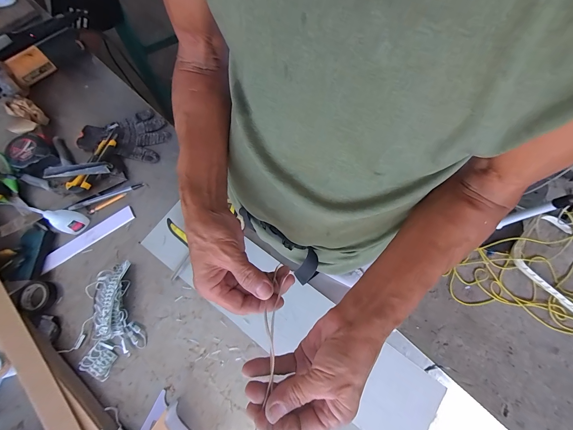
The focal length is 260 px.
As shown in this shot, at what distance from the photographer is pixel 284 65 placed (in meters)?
0.207

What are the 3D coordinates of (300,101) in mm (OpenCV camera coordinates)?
(12, -100, 231)

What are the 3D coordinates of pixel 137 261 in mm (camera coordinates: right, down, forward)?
(-299, 94, 523)

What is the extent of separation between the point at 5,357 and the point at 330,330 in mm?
552

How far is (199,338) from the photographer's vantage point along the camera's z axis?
1.566ft

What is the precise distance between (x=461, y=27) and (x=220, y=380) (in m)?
0.543

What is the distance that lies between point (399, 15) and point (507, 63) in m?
0.064

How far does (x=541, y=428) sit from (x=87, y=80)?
1984 mm

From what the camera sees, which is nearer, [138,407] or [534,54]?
[534,54]

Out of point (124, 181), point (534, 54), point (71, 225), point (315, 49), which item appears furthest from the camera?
point (124, 181)

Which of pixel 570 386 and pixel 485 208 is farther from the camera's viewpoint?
pixel 570 386

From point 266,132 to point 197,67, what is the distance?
156mm

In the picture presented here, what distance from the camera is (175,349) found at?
47.3 cm

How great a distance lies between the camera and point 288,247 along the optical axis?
382mm

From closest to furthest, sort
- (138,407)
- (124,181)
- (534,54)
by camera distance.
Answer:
(534,54)
(138,407)
(124,181)

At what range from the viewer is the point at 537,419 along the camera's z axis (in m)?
1.045

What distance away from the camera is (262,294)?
0.268 meters

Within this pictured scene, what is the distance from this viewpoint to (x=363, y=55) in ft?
0.542

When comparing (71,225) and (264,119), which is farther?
(71,225)

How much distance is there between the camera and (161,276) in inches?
20.03

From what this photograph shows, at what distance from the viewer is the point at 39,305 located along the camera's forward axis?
48.4 centimetres

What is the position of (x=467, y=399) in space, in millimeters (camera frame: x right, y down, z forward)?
(304, 310, 438)

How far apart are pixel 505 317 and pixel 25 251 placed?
1.688m
